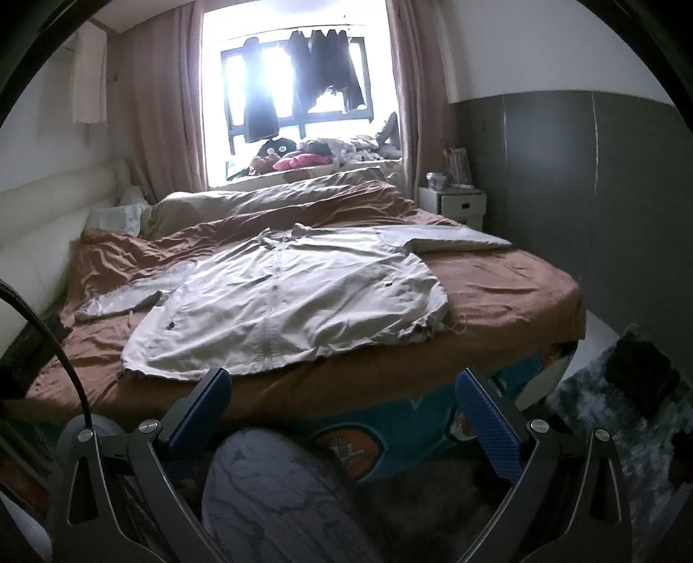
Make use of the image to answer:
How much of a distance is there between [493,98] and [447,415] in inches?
76.05

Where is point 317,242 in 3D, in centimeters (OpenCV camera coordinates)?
(-8.3, -16.1, 87.8)

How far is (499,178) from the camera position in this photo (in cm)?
151.1

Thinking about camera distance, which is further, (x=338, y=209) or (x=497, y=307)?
(x=338, y=209)

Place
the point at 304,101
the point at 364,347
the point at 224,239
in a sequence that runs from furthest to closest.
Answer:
the point at 304,101 > the point at 224,239 > the point at 364,347

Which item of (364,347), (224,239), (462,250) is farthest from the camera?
(224,239)

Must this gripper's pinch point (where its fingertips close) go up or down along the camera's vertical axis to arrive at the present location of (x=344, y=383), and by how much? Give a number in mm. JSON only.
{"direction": "down", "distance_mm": 98}

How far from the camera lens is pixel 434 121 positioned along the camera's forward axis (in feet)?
5.48

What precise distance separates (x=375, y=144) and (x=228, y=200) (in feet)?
4.39

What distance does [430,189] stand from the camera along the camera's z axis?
5.670 ft

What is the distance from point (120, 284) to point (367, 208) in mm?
1096

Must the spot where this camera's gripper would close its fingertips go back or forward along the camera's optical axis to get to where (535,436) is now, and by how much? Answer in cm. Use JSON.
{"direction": "back", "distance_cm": 6.9}

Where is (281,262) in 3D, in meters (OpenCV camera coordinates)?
(-0.173, -0.083, 0.753)

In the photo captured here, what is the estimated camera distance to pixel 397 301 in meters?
0.49

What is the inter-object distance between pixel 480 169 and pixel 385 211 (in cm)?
115.3

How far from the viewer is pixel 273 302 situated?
54.1cm

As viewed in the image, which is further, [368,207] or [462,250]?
[368,207]

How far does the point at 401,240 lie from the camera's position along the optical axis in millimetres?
812

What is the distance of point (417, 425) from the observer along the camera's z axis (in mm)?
457

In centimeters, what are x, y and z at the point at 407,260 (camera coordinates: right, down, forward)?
(15.8, -7.7, 65.5)

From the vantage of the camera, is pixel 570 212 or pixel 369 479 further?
pixel 570 212

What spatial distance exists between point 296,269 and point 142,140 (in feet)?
5.74

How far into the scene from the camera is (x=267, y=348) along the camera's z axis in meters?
0.41

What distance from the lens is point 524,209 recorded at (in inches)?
53.89

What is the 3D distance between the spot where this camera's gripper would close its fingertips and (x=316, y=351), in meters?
0.27

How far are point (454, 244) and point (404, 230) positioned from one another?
19.7 centimetres

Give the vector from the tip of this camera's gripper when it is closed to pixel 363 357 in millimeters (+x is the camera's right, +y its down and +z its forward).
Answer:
(29, 63, 275)
